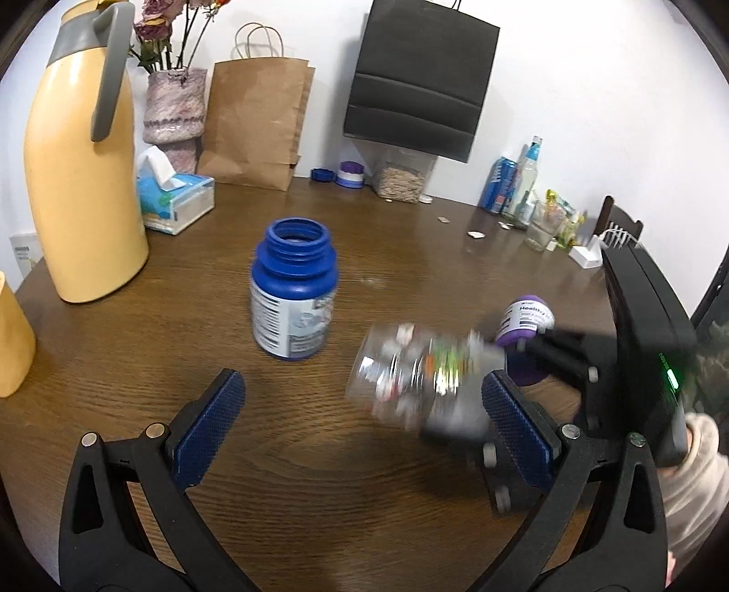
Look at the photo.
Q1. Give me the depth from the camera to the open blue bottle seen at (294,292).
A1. Its depth is about 17.1 cm.

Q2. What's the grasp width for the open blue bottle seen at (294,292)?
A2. Maybe 5.7 cm.

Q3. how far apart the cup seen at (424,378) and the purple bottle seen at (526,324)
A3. Estimated: 12.7 cm.

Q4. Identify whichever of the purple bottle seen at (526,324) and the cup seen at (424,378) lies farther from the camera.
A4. The purple bottle is the farther one.

